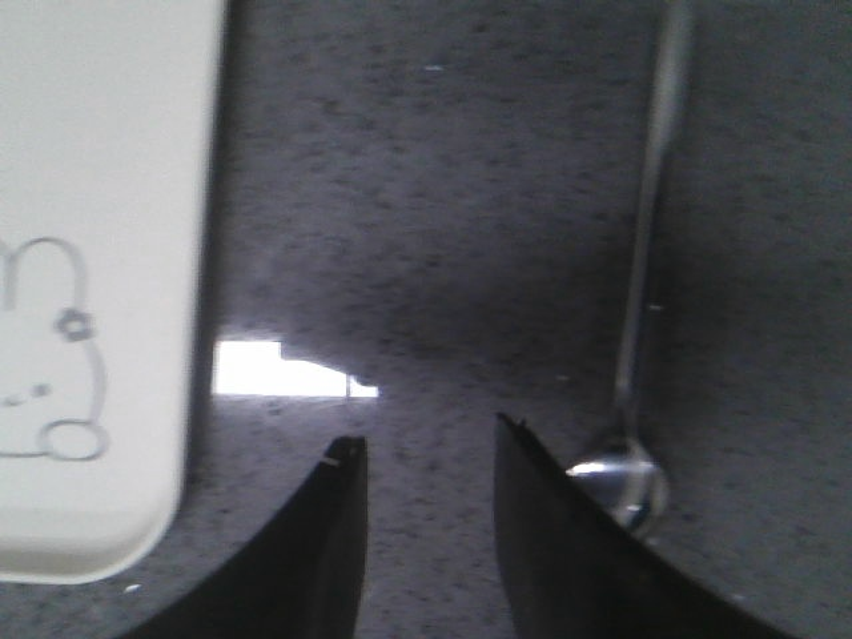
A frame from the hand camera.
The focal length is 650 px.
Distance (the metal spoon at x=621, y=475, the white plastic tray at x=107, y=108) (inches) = 8
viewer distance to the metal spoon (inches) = 9
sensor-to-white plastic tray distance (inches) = 8
